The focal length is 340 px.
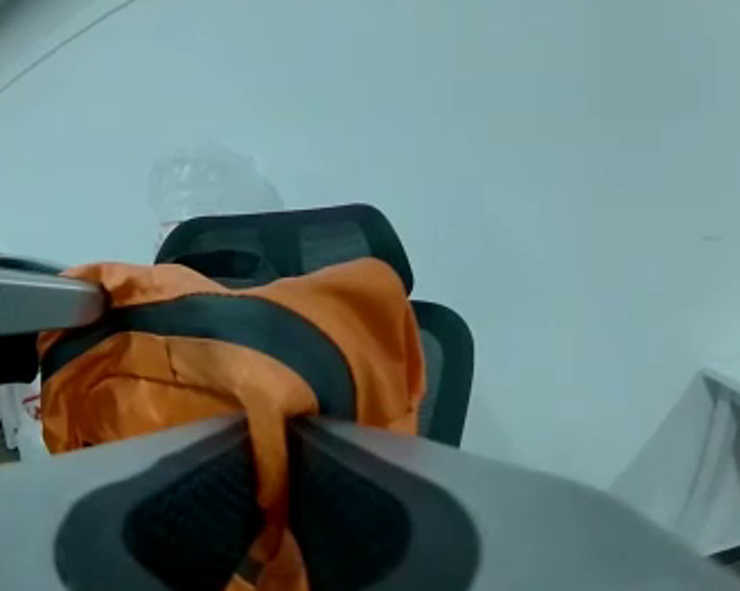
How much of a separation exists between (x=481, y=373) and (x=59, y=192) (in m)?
1.691

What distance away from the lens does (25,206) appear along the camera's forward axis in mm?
1054

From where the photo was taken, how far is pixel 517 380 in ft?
2.872

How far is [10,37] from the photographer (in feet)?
3.068

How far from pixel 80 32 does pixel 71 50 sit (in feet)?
0.321

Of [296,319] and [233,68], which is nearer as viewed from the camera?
[296,319]

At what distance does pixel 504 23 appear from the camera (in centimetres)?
74.5

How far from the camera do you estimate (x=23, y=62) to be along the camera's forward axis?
94.7 centimetres

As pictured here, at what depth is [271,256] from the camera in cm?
50.8

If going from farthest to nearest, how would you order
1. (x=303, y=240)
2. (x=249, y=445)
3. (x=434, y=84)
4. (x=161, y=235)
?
(x=434, y=84), (x=161, y=235), (x=303, y=240), (x=249, y=445)

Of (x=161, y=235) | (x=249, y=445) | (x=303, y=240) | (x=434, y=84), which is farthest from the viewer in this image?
(x=434, y=84)

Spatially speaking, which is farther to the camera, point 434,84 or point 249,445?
point 434,84

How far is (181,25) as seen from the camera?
0.838 meters

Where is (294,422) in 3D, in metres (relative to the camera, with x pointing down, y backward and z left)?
(0.039, -0.100, 0.021)

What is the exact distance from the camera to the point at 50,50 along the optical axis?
91.7cm

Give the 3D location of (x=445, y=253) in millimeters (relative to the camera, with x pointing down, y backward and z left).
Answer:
(-100, -858, -187)

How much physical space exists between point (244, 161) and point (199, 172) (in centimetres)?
12.3

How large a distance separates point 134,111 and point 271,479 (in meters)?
1.339

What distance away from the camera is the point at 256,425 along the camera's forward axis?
96 mm

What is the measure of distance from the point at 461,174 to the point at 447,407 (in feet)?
1.839

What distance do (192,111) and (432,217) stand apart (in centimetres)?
80.5

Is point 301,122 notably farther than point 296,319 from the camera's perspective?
Yes

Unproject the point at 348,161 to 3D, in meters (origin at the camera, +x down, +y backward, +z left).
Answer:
(-0.348, -0.851, 0.045)
